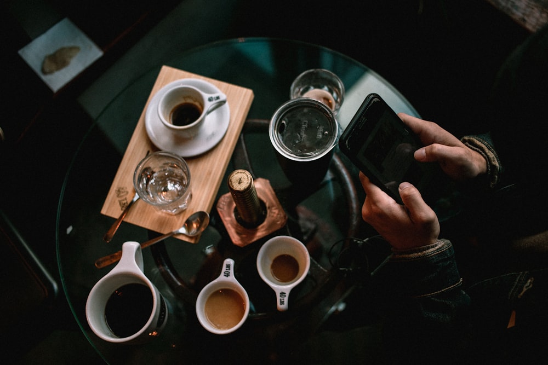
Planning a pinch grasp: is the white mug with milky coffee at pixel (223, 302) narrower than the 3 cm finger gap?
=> no
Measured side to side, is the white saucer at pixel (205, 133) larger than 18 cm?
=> no
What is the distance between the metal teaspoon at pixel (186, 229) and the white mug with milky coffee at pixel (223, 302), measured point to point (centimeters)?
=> Roughly 10.4 cm in a straight line.
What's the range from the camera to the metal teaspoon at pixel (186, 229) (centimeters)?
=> The depth is 52.9 cm.
